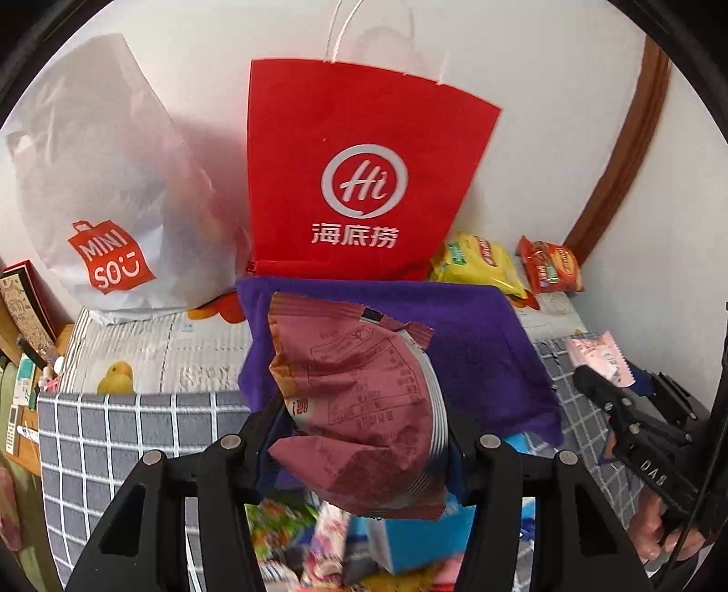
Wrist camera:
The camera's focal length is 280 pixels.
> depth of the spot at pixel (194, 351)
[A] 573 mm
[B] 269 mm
[B]
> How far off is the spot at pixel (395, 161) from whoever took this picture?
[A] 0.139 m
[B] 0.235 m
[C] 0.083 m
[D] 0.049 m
[B]
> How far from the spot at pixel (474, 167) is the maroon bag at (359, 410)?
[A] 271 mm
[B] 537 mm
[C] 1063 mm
[A]
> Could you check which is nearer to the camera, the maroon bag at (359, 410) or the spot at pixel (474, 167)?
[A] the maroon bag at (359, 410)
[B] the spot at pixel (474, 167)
[A]
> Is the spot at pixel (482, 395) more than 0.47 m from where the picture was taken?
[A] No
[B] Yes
[A]
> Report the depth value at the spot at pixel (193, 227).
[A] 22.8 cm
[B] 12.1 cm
[A]
